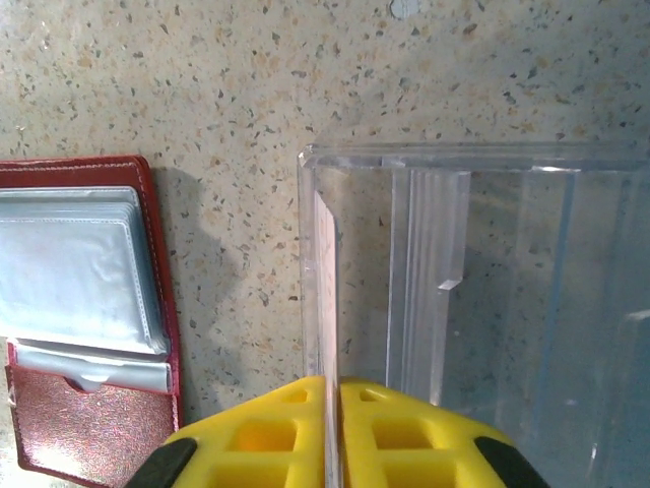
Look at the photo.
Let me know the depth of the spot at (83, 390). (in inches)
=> Roughly 7.3 in.
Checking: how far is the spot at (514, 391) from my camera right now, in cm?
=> It's roughly 13.2 cm from the lens.
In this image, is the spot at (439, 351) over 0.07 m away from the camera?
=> Yes
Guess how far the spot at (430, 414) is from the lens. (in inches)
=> About 2.8 in.
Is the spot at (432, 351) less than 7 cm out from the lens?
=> No
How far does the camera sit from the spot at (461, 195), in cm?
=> Approximately 12.2 cm.
